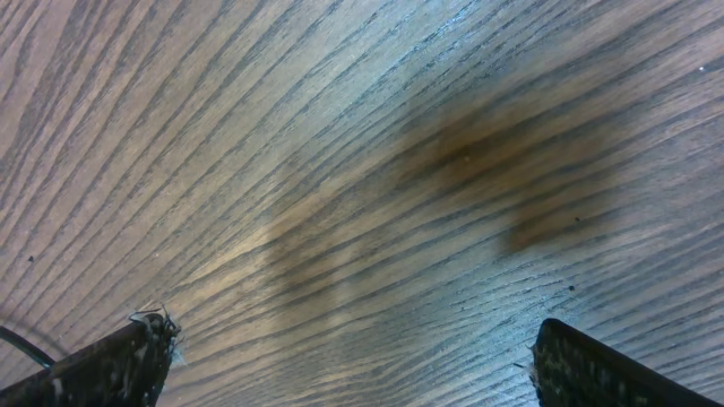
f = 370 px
| sensor-to-point [152, 296] distance | 6.8in |
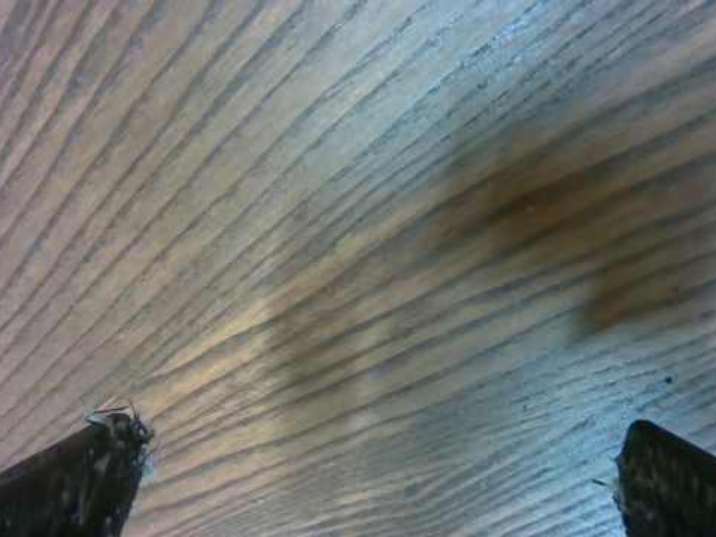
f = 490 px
| sensor-to-point [666, 490] distance | 3.0in |
